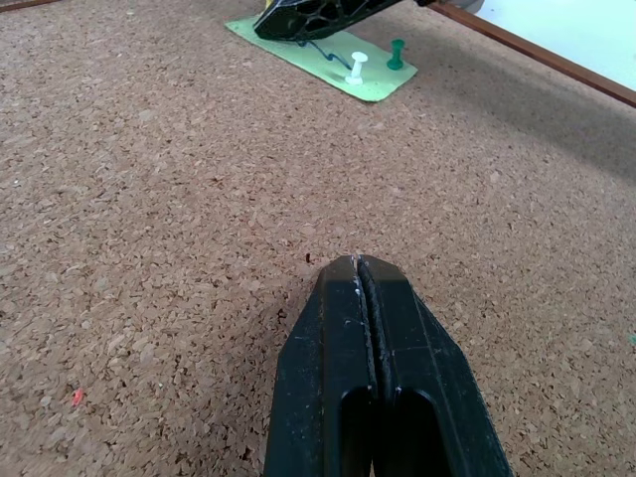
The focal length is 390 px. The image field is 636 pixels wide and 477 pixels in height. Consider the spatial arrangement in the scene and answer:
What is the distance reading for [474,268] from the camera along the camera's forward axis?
124mm

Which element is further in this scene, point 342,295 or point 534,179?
point 534,179

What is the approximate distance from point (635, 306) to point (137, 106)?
18.1 cm

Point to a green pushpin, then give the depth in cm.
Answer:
(397, 55), 18.7 cm

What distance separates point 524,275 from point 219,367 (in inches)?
3.88

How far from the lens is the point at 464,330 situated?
110 mm

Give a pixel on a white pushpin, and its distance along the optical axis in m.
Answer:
(355, 68), 0.171 m

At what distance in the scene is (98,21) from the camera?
0.164 meters

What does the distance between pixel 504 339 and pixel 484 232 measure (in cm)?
4.0

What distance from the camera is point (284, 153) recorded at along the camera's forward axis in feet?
0.451

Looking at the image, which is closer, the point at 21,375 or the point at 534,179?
the point at 21,375

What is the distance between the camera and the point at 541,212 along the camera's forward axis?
149 mm

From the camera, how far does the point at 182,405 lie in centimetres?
8.3

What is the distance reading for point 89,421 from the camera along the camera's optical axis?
0.078 m

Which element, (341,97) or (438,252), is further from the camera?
(341,97)

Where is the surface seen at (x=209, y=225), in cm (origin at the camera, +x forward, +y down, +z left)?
(11.2, -0.4, 3.1)

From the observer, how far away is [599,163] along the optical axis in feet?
0.588

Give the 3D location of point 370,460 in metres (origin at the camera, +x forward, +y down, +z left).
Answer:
(0.065, 0.037, -0.009)

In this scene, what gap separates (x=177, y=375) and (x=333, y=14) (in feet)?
0.517
